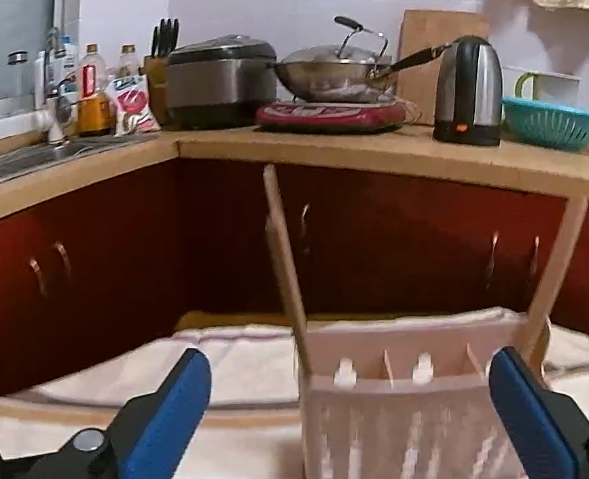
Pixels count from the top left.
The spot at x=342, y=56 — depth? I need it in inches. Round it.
34 inches
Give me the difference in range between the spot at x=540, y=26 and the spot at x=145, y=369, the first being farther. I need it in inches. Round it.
18 inches
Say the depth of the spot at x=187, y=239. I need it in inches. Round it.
39 inches
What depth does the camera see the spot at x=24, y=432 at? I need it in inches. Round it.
13 inches
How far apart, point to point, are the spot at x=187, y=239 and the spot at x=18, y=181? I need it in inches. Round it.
18 inches
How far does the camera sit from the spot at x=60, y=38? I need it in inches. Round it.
36 inches
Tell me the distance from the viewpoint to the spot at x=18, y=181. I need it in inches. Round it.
23 inches
